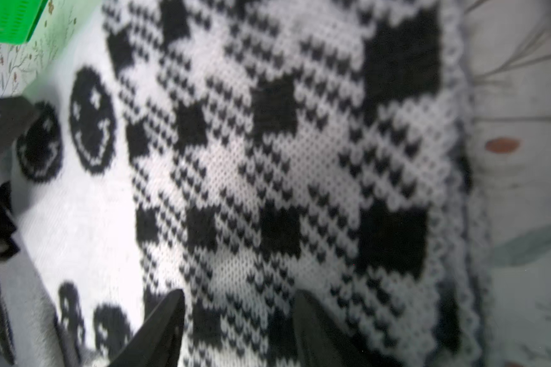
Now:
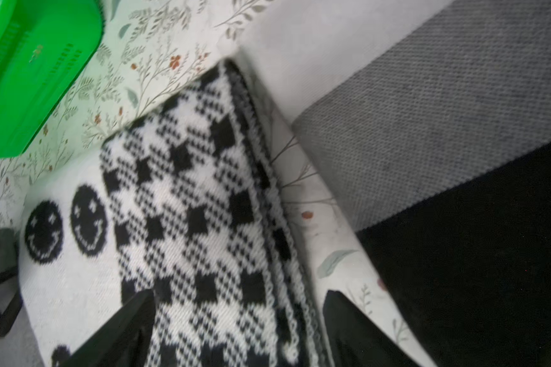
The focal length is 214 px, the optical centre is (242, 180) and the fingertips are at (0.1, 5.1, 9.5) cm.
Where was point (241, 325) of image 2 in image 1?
[342, 296]
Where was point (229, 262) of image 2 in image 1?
[338, 188]
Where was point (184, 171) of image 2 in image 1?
[255, 2]
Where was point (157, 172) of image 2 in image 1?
[200, 14]
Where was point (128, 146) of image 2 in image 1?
out of view
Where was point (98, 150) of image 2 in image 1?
[100, 0]
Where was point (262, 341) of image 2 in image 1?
[392, 336]
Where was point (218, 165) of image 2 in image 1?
out of view
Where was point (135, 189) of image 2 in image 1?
[159, 57]
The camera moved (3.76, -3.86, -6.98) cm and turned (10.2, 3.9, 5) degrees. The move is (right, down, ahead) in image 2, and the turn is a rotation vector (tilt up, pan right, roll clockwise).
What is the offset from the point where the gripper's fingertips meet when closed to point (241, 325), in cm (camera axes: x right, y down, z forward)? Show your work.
In image 1: (342, 296)
Lens distortion: small
Corrected for the turn = (342, 296) rotated by (-10.2, -3.9, -5) degrees = (347, 336)
Shift in x = 347 - 241 = 106 px
Pixels from centre = 347 - 242 = 105 px
Depth = (focal length × move right - pixels from centre × move ahead) / shift = (214 × 3.76 - 105 × (-6.98)) / 106 = (804.64 - (-732.9)) / 106 = 1537.54 / 106 = 14.5 cm
Right of the camera ≈ 0.0 cm
Down from the camera ≈ 9.2 cm
Offset = (right, down, depth) - fingertips = (0.0, 9.2, 14.5) - (0.1, 5.1, 9.5) = (-0.1, 4.1, 5.0) cm
Between the fingers? no
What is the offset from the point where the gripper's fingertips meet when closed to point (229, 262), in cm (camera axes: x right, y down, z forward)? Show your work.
In image 1: (338, 188)
Lens distortion: small
Corrected for the turn = (338, 188) rotated by (-10.2, -3.9, -5) degrees = (325, 218)
Shift in x = 325 - 229 = 96 px
Pixels from centre = 325 - 242 = 83 px
Depth = (focal length × move right - pixels from centre × move ahead) / shift = (214 × 3.76 - 83 × (-6.98)) / 96 = (804.64 - (-579.34)) / 96 = 1383.98 / 96 = 14.4 cm
Right of the camera ≈ -0.9 cm
Down from the camera ≈ 5.2 cm
Offset = (right, down, depth) - fingertips = (-0.9, 5.2, 14.4) - (0.1, 5.1, 9.5) = (-1.0, 0.1, 4.9) cm
Between the fingers? no
